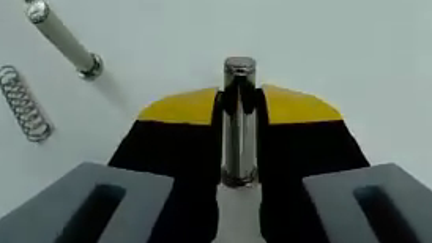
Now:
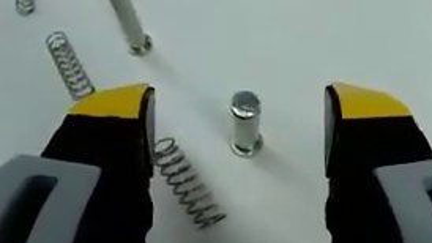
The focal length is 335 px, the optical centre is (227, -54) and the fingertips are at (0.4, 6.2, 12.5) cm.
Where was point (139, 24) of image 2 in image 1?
[80, 46]
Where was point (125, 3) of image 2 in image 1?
[58, 27]
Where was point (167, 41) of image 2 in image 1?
[118, 57]
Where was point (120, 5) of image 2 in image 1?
[53, 29]
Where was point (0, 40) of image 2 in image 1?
out of view
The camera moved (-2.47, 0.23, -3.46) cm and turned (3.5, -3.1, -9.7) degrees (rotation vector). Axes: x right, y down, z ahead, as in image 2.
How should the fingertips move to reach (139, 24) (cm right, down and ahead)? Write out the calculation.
Same point in image 1: (80, 46)
Lens distortion: too large to triangulate
Depth ≈ 19.2 cm
Right of the camera ≈ -5.2 cm
Down from the camera ≈ 4.7 cm
From the fingertips = (right, down, depth) - fingertips = (-5.2, 4.7, 19.2) - (0.4, 6.2, 12.5) = (-5.6, -1.5, 6.7) cm
Between the fingers? no
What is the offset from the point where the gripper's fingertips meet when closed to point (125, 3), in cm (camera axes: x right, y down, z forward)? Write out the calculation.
Same point in image 1: (58, 27)
Lens distortion: too large to triangulate
Depth ≈ 17.5 cm
Right of the camera ≈ -5.6 cm
Down from the camera ≈ 3.2 cm
From the fingertips = (right, down, depth) - fingertips = (-5.6, 3.2, 17.5) - (0.4, 6.2, 12.5) = (-6.0, -3.0, 5.0) cm
Between the fingers? no
